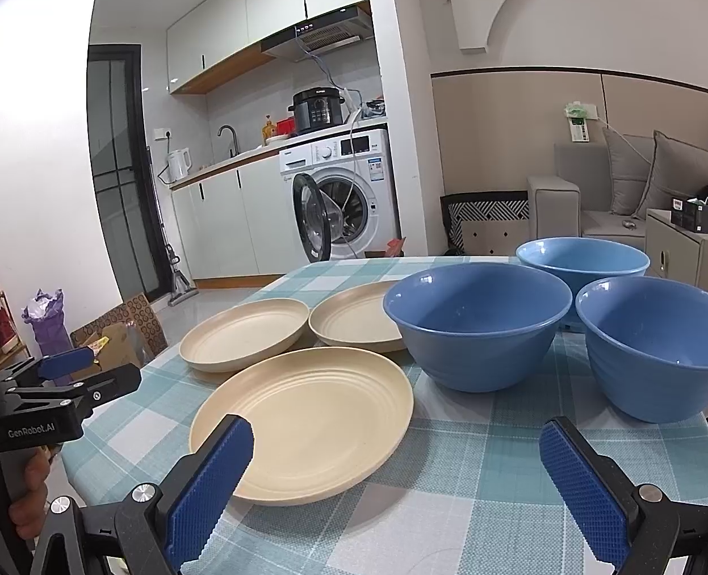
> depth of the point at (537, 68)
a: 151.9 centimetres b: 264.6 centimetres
a: 151.9 centimetres
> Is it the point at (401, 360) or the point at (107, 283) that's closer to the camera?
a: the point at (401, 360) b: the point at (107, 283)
a: the point at (401, 360)
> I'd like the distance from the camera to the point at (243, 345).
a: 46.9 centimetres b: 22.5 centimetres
a: 46.9 centimetres
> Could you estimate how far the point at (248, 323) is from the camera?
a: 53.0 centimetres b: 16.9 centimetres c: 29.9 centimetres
a: 53.0 centimetres
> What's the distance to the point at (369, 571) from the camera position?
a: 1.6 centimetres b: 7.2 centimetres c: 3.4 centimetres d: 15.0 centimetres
d: 15.0 centimetres
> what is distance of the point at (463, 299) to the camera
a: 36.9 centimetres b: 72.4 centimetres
a: 36.9 centimetres
